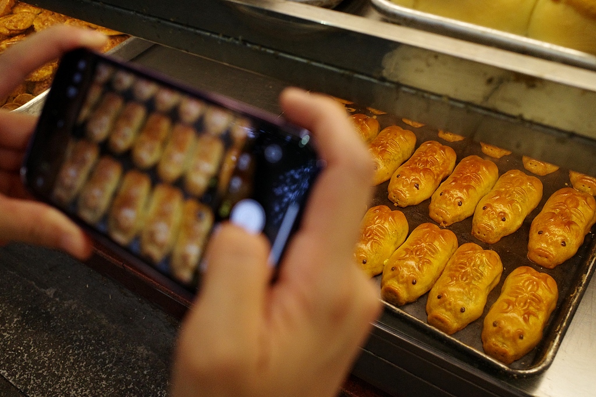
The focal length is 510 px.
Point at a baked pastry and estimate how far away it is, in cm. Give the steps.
Location: (518, 315)
Opposite edges: (496, 357), (541, 273)
Apparent size = √((541 − 496)² + (357 − 273)²) = 95 px
True size ≈ 8.2 cm
Distance from the camera = focal length × true size / apparent size = 510 × 8.2 / 95 = 44.0 cm
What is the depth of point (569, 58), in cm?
28.4
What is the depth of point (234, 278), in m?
0.22
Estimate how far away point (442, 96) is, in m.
0.30
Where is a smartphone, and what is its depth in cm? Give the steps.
Location: (165, 165)
Opposite edges: (35, 129), (302, 206)
Apparent size = √((302 − 35)² + (206 − 129)²) = 278 px
True size ≈ 15.4 cm
Distance from the camera = focal length × true size / apparent size = 510 × 15.4 / 278 = 28.3 cm
